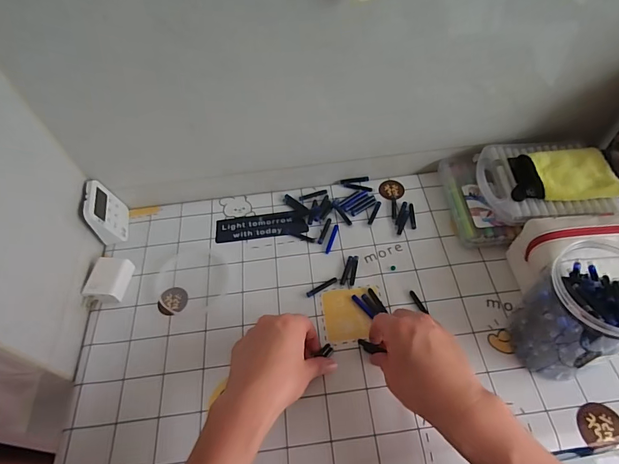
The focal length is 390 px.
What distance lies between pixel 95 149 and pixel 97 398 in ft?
1.093

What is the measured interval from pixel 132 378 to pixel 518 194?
22.13 inches

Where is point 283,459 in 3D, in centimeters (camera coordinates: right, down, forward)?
(-2.8, 24.6, 42.1)

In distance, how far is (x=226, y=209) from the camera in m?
0.632

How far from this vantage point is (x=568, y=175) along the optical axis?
530mm

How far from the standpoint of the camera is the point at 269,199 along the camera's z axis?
2.092 feet

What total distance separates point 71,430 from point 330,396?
0.295m

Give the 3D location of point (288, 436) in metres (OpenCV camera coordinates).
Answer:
(-0.023, 0.227, 0.433)

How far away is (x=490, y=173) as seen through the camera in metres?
0.579

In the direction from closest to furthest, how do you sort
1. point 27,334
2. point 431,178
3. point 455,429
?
point 455,429 → point 27,334 → point 431,178

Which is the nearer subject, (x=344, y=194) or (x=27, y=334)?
(x=27, y=334)

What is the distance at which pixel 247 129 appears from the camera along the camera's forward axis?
0.577 meters

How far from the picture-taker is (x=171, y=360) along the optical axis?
0.494 m

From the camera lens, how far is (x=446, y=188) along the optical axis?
0.600m

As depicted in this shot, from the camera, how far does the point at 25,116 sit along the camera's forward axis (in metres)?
0.480

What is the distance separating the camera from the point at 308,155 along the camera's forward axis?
611mm

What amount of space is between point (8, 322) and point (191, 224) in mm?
259

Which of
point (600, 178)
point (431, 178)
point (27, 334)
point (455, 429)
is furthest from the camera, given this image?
point (431, 178)

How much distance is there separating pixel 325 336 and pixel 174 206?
33.1cm

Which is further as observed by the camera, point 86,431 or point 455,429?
point 86,431

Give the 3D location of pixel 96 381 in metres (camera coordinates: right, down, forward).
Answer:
(-0.258, 0.182, 0.483)

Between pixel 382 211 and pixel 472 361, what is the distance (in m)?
0.246
